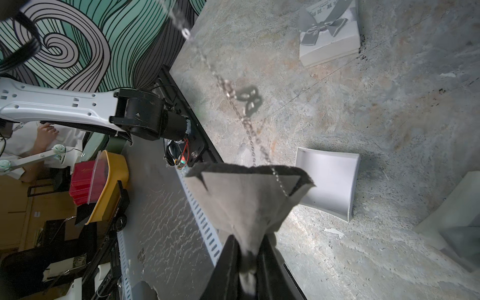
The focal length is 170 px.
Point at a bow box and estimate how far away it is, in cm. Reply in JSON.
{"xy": [330, 47], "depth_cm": 23.1}
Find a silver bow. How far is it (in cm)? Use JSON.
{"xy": [334, 22], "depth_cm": 22.5}
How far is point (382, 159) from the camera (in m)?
0.201
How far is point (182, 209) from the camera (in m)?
0.389
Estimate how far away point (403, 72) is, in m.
0.204
